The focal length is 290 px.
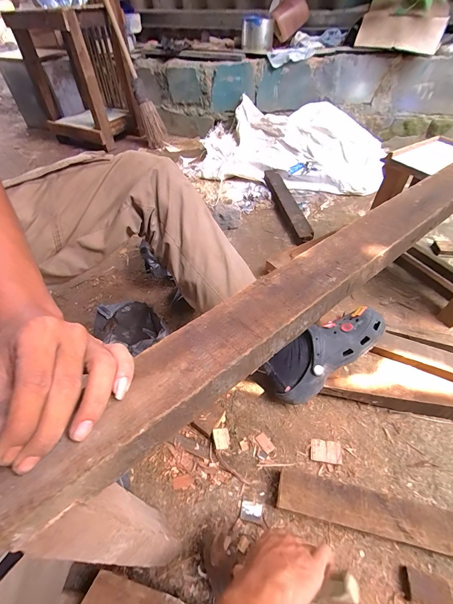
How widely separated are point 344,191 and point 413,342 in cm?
71.4

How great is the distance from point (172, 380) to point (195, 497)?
421mm

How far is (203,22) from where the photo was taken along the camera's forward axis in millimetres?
1664

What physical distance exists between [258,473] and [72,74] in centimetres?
219.6

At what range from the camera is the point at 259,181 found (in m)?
1.217

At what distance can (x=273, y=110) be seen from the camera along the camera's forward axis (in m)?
1.470

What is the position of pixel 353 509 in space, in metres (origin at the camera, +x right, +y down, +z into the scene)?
(0.203, 0.330, 0.458)

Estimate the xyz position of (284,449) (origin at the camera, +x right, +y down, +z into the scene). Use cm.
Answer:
(11.2, 28.6, 55.5)

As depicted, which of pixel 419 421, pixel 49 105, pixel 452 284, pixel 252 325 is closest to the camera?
pixel 252 325

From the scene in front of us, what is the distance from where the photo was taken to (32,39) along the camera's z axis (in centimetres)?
141.8

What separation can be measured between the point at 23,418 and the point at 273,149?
53.00 inches

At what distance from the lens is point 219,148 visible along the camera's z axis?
1296 mm

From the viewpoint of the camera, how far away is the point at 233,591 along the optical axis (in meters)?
0.267

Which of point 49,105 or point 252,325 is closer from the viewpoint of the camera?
point 252,325

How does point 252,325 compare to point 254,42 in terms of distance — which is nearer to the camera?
point 252,325

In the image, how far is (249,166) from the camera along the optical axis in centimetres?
128.2

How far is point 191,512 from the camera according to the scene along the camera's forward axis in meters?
0.499

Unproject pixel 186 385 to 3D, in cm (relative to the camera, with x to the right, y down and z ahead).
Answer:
(-3.0, 6.1, 21.1)

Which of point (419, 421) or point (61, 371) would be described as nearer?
point (61, 371)

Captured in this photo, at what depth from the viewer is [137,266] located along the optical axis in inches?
38.04

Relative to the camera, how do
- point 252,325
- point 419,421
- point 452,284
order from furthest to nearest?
point 452,284, point 419,421, point 252,325

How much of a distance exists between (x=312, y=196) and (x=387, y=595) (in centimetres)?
110.2

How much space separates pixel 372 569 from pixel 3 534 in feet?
1.750
